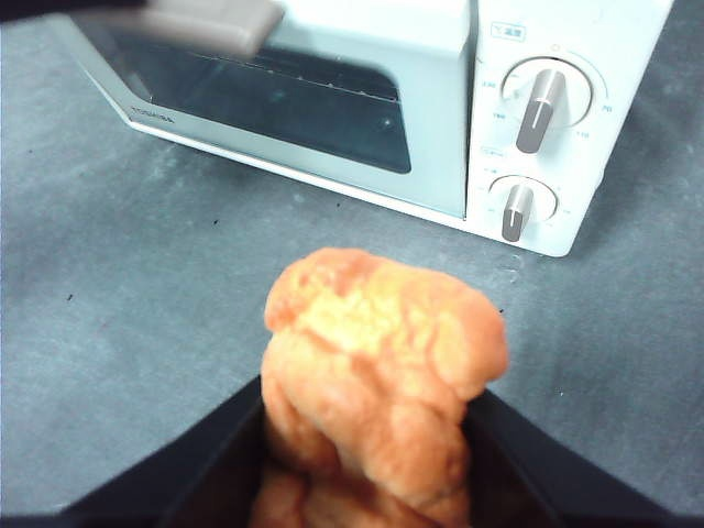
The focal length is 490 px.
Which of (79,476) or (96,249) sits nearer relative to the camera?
(79,476)

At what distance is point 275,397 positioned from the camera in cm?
9.6

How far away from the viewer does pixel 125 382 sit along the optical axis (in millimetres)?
343

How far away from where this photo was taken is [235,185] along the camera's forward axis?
412mm

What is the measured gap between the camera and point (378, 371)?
88 mm

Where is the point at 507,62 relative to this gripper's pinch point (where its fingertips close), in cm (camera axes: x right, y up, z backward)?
(5.7, 10.9, -7.5)

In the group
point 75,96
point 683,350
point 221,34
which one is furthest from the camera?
point 75,96

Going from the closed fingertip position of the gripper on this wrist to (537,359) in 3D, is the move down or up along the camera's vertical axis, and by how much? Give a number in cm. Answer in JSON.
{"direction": "down", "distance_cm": 3.0}

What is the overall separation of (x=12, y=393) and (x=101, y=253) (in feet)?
0.385

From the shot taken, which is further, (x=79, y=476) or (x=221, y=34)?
(x=79, y=476)

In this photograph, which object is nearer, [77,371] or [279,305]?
[279,305]

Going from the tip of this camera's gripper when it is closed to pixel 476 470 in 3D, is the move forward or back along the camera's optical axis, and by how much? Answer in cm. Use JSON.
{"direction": "back", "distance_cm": 2.7}

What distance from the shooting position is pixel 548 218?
0.889 feet

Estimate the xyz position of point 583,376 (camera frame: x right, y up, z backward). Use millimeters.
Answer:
(134, -69, -299)

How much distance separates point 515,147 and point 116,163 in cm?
35.9

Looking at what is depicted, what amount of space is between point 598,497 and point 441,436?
0.082 ft

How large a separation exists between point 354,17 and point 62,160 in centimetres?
36.4

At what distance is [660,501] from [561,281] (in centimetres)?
13.5

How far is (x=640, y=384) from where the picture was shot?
0.292 metres

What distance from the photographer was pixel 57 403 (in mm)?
343

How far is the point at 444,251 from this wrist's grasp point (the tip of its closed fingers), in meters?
0.240

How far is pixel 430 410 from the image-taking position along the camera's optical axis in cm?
8.6

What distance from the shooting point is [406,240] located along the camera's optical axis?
0.362 metres

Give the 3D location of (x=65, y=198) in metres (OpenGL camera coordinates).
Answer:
(-0.256, 0.056, -0.433)

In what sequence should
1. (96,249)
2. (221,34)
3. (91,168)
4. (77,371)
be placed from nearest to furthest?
(221,34), (77,371), (96,249), (91,168)

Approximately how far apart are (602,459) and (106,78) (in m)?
0.426

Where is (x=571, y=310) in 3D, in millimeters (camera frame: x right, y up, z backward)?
(135, -31, -319)
